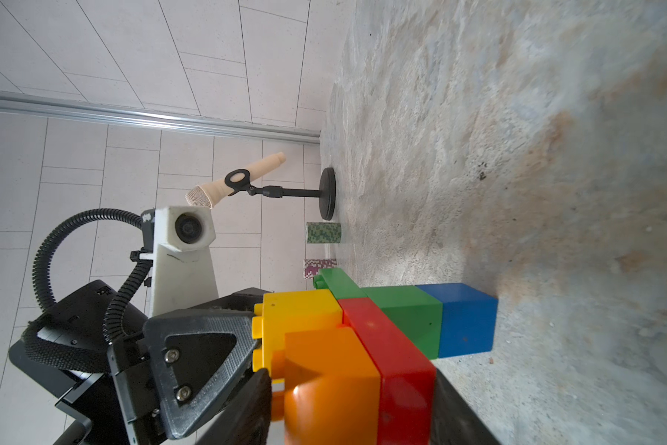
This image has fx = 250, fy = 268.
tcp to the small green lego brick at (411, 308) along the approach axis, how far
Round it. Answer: Around 5cm to go.
